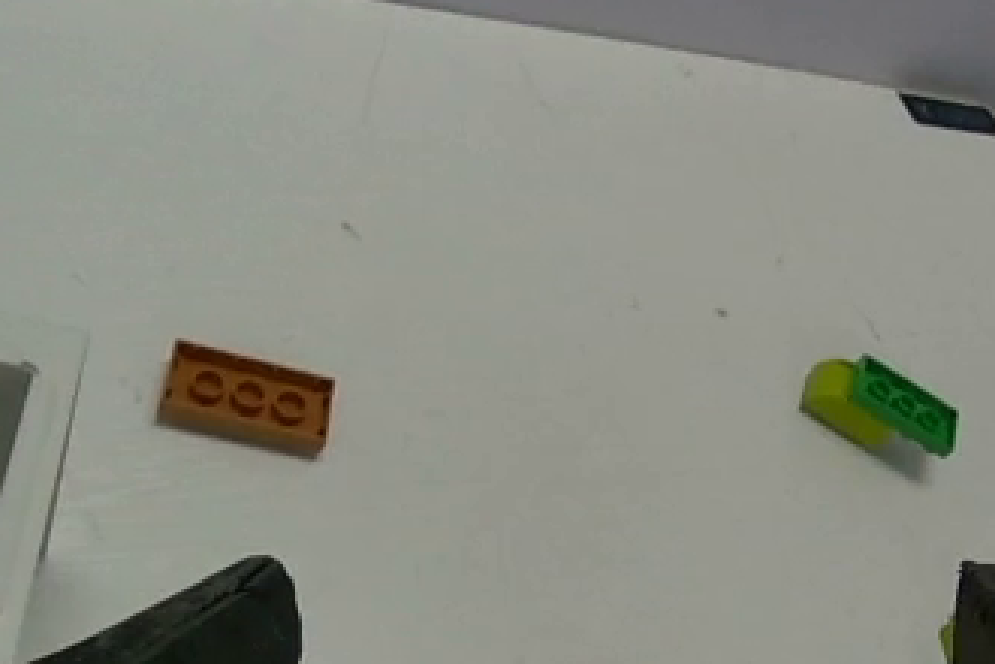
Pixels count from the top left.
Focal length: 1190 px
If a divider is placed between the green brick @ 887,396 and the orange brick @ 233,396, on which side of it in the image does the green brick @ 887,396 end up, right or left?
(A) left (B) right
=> (B)
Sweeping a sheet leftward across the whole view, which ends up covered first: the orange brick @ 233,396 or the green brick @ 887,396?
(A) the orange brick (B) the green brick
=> (B)
